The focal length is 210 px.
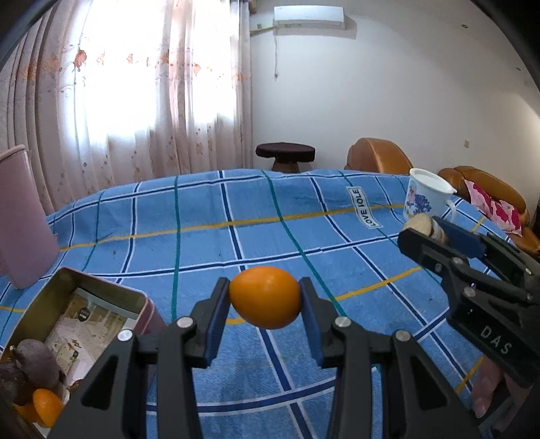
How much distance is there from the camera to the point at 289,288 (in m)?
0.101

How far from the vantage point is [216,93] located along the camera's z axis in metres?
1.564

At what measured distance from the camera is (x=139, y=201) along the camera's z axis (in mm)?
293

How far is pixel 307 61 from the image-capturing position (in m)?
1.738

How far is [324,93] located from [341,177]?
7.196 feet

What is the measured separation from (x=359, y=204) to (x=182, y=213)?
302 mm

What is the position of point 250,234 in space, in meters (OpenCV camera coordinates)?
(-0.019, 0.004, 0.287)

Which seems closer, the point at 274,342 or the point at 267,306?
the point at 267,306

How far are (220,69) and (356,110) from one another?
1529 millimetres

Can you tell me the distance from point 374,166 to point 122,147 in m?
1.499

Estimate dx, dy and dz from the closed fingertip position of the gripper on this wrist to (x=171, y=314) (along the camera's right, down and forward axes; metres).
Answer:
(-0.089, 0.045, 0.042)

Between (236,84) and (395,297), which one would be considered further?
(236,84)

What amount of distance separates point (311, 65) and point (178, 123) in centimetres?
170.6

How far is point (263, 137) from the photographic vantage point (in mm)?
2342

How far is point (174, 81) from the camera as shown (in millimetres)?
998

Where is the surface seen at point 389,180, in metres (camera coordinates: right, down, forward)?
(0.274, -0.109, 0.381)

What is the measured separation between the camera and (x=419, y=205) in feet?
0.962

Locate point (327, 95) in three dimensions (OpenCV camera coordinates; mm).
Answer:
(720, -1547, 1899)

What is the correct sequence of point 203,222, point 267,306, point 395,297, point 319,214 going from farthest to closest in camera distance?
point 319,214
point 203,222
point 395,297
point 267,306

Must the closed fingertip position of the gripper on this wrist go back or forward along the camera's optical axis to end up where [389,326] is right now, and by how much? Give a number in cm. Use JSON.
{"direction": "forward", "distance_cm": 2.5}

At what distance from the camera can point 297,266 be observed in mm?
235

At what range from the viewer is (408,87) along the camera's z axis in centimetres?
149.4

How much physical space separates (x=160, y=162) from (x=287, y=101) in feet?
5.537

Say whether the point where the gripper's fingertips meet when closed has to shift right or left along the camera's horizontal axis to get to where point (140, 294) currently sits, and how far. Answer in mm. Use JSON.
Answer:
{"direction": "left", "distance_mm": 97}

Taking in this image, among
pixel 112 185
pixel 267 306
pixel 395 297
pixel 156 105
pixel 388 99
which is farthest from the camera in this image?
pixel 388 99

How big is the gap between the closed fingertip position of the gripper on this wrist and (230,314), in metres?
0.071
